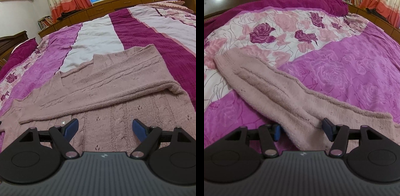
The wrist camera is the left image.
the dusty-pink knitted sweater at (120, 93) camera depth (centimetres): 19
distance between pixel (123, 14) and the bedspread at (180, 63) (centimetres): 83
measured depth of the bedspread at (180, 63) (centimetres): 20
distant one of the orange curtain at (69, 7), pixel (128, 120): orange curtain at (69, 7)
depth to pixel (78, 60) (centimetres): 44
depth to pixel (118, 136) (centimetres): 15
